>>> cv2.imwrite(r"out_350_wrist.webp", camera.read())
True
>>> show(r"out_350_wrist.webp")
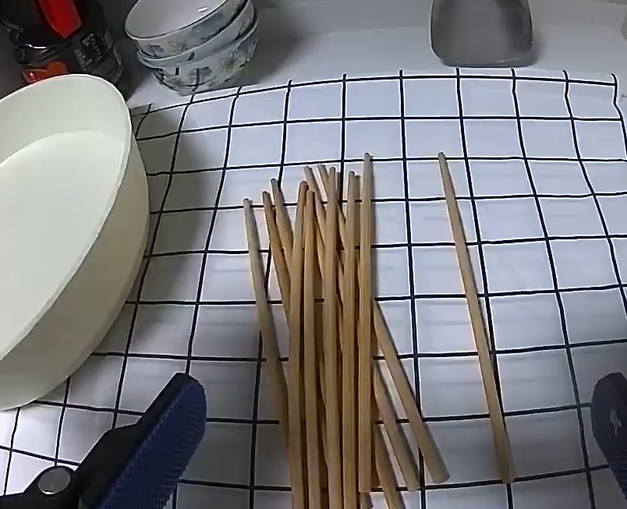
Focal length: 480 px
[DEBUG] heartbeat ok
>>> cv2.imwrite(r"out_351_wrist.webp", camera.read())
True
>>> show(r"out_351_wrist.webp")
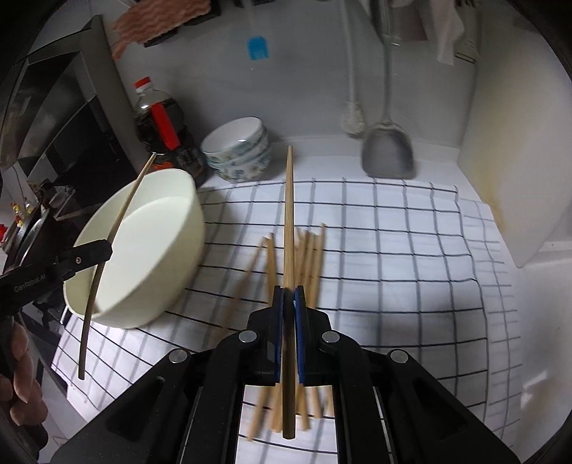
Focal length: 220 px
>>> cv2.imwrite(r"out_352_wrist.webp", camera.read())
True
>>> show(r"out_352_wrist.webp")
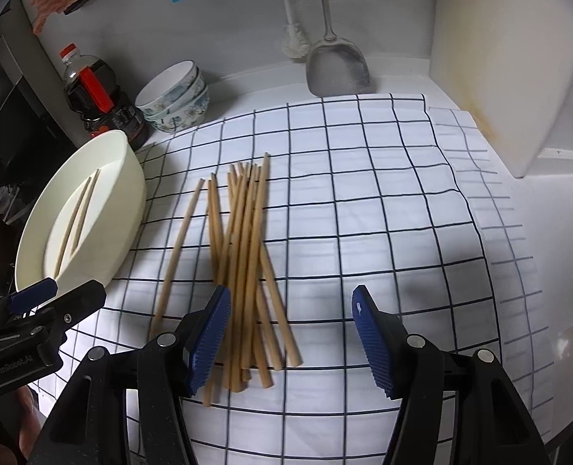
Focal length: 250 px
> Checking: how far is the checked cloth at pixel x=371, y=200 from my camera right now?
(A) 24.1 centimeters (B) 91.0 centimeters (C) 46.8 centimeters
(A) 24.1 centimeters
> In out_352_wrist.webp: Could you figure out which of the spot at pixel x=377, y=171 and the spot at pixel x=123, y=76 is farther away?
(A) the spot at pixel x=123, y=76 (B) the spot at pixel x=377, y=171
(A) the spot at pixel x=123, y=76
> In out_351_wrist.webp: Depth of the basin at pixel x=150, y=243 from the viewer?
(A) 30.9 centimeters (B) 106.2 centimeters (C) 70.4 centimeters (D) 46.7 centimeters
(A) 30.9 centimeters
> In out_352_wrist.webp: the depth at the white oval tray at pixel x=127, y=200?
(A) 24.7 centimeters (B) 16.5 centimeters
(A) 24.7 centimeters
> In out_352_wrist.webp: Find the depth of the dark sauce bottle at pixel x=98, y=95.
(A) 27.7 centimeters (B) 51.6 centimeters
(A) 27.7 centimeters
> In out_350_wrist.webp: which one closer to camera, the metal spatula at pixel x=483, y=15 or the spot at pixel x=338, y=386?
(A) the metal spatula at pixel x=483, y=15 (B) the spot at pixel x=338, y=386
(B) the spot at pixel x=338, y=386
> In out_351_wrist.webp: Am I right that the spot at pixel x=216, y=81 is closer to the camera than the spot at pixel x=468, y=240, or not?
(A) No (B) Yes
(A) No
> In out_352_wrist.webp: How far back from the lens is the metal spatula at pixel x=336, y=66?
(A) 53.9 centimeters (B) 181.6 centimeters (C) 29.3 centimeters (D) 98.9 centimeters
(C) 29.3 centimeters
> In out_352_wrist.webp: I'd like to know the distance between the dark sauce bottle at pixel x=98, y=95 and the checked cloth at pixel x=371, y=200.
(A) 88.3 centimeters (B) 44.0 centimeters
(B) 44.0 centimeters
